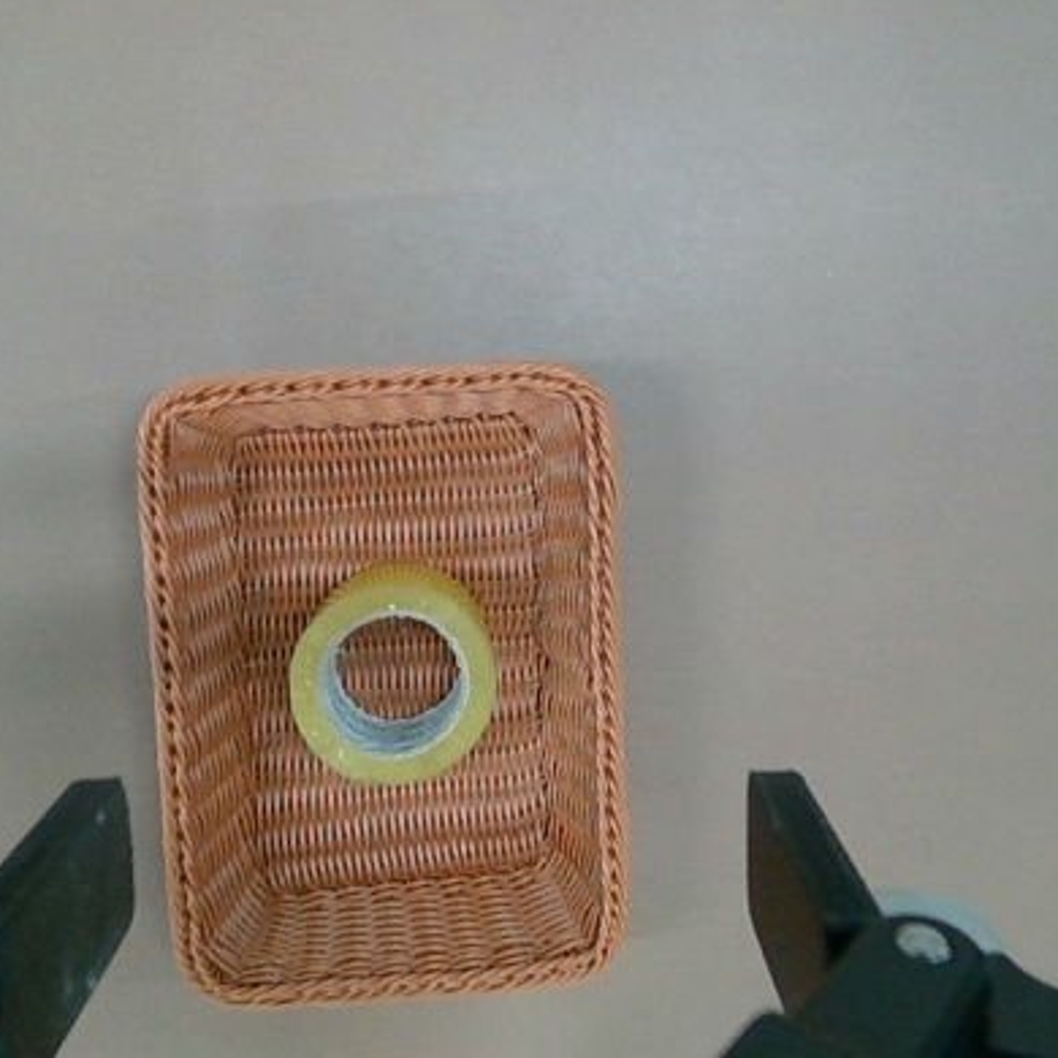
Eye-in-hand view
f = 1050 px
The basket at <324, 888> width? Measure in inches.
9.4
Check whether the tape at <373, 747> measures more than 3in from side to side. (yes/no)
Yes.
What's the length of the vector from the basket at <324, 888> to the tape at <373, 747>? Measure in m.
0.106
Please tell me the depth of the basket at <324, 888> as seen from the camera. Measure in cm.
60.8
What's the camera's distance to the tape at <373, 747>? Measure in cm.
57.4
